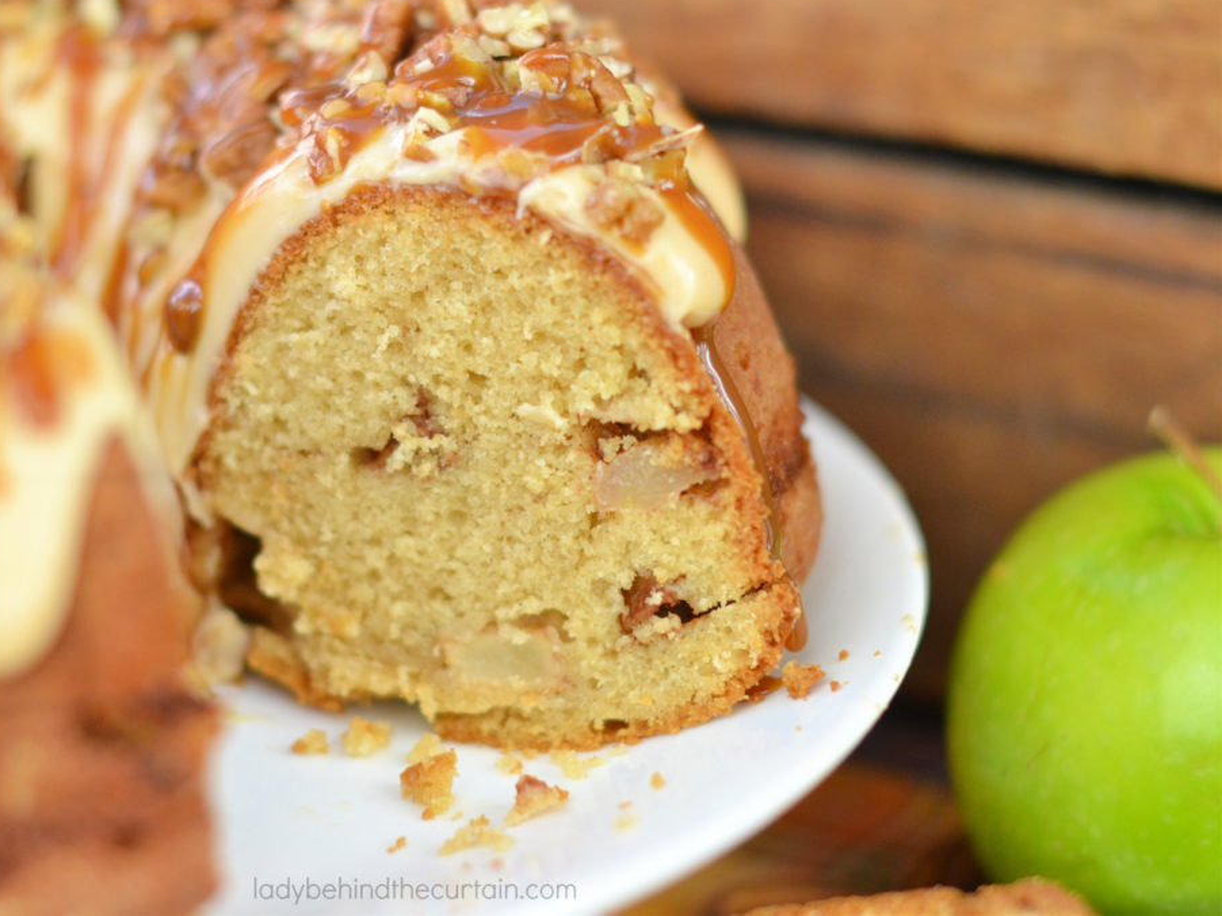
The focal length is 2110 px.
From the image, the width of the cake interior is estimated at 90 mm.
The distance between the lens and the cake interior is 302 mm.
